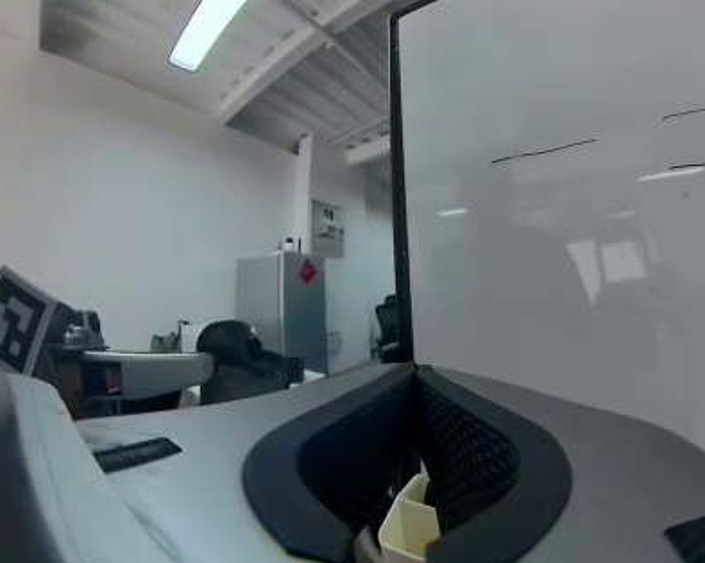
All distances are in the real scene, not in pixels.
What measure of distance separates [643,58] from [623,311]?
31.9 centimetres

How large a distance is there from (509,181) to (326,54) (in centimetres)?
246.2

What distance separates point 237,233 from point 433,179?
2779 mm

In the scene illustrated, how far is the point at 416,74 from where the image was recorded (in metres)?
0.350

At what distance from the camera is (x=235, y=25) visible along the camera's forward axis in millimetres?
1534

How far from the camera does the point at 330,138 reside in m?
3.265

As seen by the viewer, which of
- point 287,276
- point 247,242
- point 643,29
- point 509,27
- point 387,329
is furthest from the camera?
point 387,329

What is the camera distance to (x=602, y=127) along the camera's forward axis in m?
0.186

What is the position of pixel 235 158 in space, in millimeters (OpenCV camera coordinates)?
(-1319, -1265, 2732)

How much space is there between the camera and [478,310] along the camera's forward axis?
0.294 metres

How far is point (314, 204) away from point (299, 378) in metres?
2.121

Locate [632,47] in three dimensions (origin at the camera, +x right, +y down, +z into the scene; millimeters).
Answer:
(333, -280, 137)

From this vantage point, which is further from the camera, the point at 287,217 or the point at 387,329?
the point at 387,329

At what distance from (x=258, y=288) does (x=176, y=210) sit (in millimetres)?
1064

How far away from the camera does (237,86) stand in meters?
2.201

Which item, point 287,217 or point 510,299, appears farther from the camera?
point 287,217

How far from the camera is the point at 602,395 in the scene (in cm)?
20.4

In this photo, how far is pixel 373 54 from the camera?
5.899ft

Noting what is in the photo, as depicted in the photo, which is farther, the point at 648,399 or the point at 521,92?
the point at 521,92

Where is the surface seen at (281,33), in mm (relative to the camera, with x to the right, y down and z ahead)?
(-686, -1897, 1634)

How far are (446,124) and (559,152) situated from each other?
0.529 ft

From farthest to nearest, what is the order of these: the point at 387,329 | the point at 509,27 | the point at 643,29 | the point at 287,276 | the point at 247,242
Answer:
1. the point at 387,329
2. the point at 247,242
3. the point at 287,276
4. the point at 509,27
5. the point at 643,29

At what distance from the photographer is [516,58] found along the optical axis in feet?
0.797
